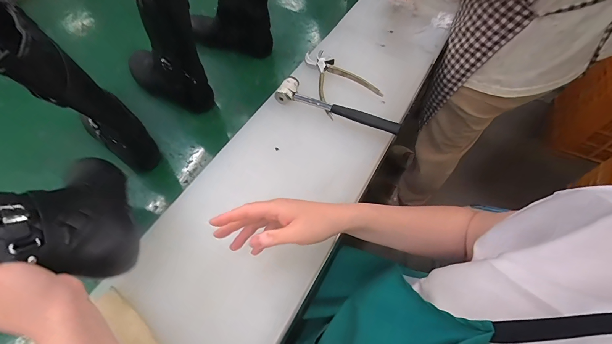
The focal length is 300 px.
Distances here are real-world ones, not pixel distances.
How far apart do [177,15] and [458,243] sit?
1.681 feet

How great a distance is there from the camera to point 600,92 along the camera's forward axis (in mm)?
1199

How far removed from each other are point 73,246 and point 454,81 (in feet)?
2.382

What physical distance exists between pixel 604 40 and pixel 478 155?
1.150 m

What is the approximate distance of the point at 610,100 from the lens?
1.206 metres

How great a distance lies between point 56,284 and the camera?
0.864 ft

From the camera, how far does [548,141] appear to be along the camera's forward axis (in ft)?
4.818

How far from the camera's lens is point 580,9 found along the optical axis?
491mm

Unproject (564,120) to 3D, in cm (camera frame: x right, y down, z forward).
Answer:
(116.9, -23.2, 136.4)

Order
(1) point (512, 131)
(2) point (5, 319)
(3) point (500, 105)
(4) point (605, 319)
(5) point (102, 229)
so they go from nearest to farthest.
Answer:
(4) point (605, 319), (2) point (5, 319), (5) point (102, 229), (3) point (500, 105), (1) point (512, 131)

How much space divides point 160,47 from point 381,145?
0.432 m

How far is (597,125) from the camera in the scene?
1.320 metres

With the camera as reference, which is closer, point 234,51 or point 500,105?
point 500,105

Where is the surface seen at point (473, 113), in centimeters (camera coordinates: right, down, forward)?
(40.3, -14.1, 72.6)

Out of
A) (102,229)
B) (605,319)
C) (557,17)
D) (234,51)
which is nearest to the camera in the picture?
(605,319)

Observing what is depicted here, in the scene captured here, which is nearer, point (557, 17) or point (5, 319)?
point (5, 319)

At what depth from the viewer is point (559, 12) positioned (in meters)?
0.494

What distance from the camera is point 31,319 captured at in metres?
0.245

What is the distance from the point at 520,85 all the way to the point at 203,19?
705 millimetres

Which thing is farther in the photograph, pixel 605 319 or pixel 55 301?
pixel 55 301

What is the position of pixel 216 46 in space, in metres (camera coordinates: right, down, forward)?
(-0.227, -0.317, 0.764)

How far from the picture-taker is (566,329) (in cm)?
18.6

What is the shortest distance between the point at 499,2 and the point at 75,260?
2.340 ft
